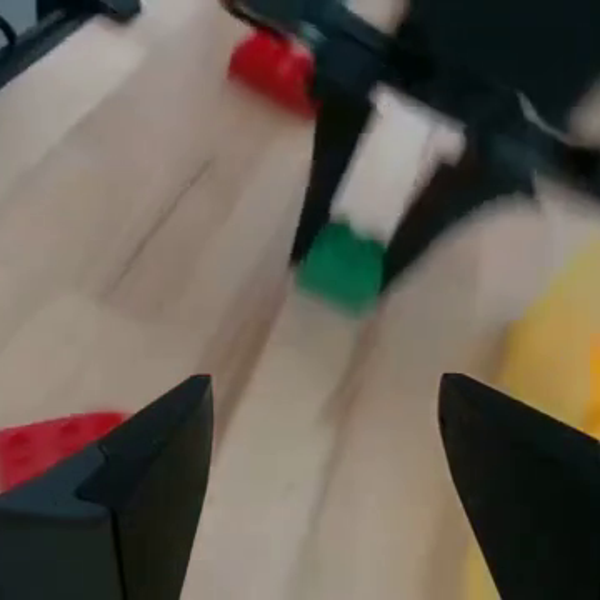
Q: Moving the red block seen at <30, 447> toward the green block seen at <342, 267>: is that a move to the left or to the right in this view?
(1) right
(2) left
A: 1
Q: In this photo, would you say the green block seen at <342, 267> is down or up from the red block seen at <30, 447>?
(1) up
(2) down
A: 1
